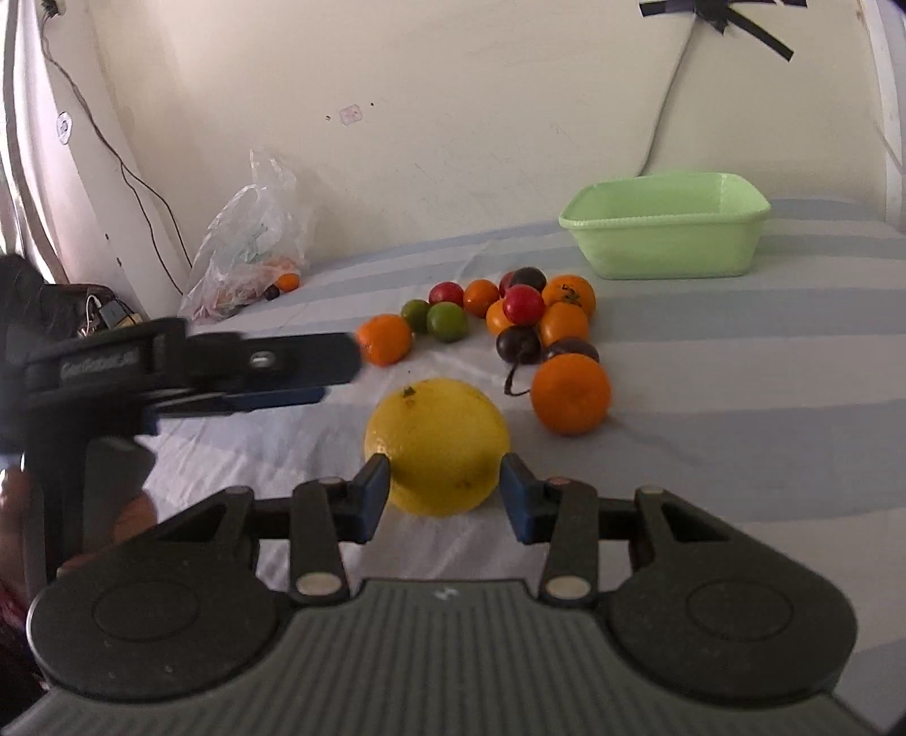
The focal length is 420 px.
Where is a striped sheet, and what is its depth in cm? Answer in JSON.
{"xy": [759, 392], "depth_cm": 17.1}
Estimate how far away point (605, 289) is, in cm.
30.3
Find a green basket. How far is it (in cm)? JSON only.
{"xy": [665, 226], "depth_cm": 25.4}
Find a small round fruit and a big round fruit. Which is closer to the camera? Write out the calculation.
Small round fruit: pixel (448, 323), depth ≈ 30.0 cm
Big round fruit: pixel (441, 433), depth ≈ 14.9 cm
Comparison: 14.9 < 30.0
Closer: big round fruit
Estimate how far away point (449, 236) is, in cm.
59.3
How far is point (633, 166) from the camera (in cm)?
43.9
